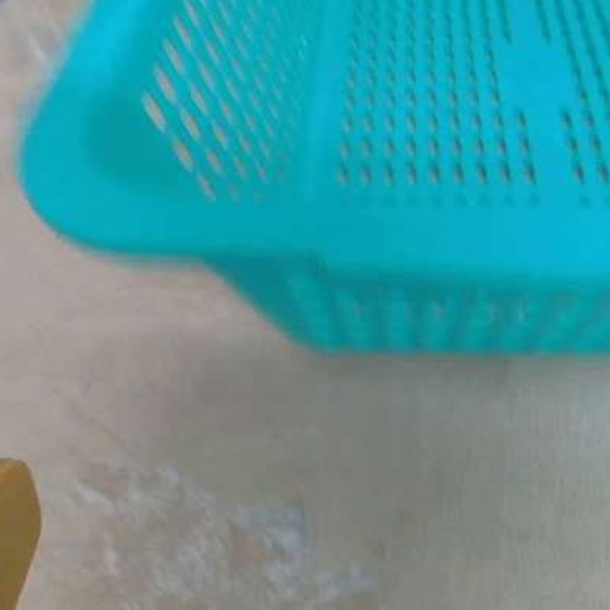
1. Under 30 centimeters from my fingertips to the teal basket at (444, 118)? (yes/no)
yes
